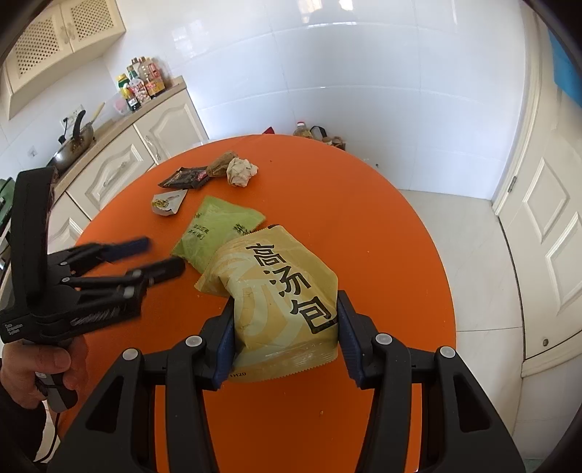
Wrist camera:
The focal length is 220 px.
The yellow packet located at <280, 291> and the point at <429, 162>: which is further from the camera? The point at <429, 162>
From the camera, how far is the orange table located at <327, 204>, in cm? 20.0 cm
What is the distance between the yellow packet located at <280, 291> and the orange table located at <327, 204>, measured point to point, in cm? 11.6 cm
